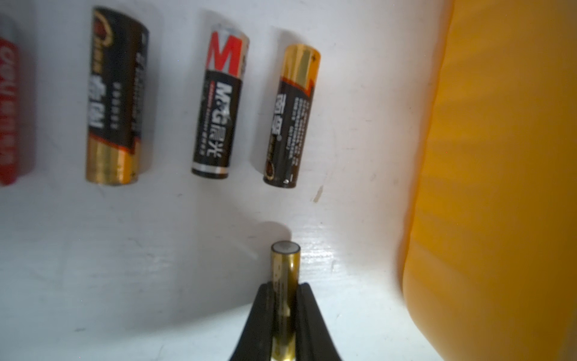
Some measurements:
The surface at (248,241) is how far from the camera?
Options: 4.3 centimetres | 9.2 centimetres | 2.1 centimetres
9.2 centimetres
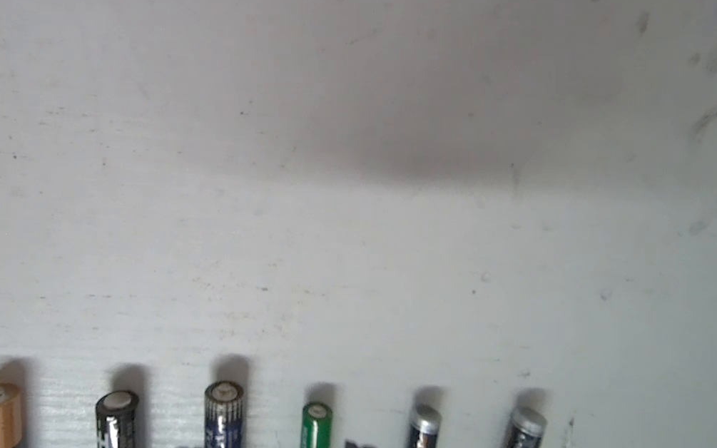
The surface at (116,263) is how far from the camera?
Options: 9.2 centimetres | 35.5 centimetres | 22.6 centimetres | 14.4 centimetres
14.4 centimetres
